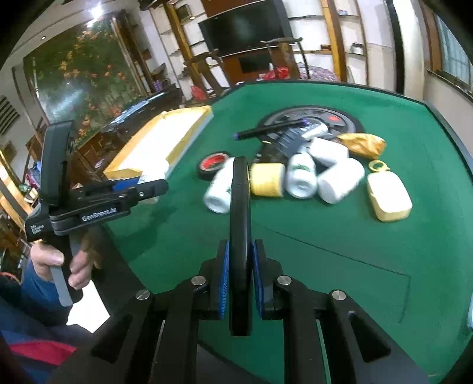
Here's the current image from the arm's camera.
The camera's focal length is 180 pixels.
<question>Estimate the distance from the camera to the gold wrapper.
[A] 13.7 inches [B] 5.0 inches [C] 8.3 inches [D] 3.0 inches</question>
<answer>C</answer>
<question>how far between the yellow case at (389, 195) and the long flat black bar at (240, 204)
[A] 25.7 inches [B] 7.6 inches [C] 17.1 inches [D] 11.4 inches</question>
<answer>B</answer>
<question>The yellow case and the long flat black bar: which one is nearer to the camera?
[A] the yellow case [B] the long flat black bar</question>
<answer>B</answer>
